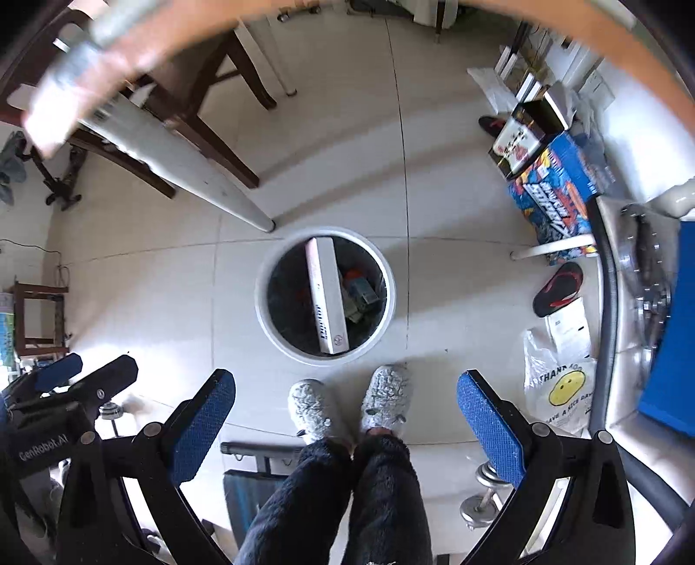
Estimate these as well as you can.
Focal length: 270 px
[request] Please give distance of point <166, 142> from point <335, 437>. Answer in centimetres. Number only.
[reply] 72.6
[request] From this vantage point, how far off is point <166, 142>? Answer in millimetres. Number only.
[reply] 286
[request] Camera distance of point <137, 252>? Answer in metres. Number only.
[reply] 0.854
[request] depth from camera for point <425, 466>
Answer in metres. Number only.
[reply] 0.668
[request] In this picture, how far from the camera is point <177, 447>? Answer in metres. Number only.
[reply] 0.060
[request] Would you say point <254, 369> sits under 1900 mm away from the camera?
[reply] yes
